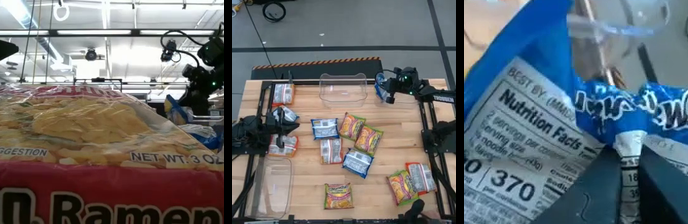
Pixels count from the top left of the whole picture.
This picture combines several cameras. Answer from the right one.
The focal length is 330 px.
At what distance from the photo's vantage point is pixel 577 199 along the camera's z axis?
0.224 ft

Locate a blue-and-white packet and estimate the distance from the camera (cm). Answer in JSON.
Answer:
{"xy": [537, 135], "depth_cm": 10.1}

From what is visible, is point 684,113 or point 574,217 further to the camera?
point 684,113

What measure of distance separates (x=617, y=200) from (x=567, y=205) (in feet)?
0.037

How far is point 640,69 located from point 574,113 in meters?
1.548

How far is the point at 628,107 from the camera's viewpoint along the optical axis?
0.100 metres

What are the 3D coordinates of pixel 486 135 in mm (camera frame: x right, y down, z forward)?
(-26, 7, 101)

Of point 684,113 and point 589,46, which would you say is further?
point 589,46

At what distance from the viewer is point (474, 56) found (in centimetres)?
25.2

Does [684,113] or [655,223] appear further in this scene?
[684,113]

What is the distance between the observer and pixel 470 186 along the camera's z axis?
102 millimetres

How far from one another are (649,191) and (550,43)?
49 mm

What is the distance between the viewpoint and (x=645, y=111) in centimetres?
10.3

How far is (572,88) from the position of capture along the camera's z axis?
0.327ft

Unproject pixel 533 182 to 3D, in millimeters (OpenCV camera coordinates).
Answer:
(-13, 21, 103)

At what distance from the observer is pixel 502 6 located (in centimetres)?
29.0

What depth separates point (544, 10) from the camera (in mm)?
94

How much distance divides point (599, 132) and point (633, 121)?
0.034 ft
